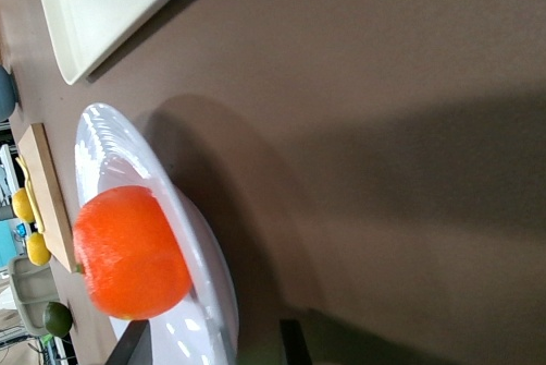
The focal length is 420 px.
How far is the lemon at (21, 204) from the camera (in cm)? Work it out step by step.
Physical size ~ 7.7 cm
Endpoints: (17, 191), (27, 222)
Apparent size = sqrt((27 - 17)**2 + (222 - 191)**2) = 33 px
Depth = focal length * physical size / apparent size = 420 * 7.7 / 33 = 98.0 cm
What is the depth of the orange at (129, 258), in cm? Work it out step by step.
Physical size ~ 6.3 cm
Endpoints: (102, 193), (153, 316)
Apparent size = sqrt((153 - 102)**2 + (316 - 193)**2) = 133 px
Depth = focal length * physical size / apparent size = 420 * 6.3 / 133 = 19.9 cm
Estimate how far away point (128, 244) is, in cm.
18.5
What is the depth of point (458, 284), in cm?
10.6
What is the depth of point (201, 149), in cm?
20.8
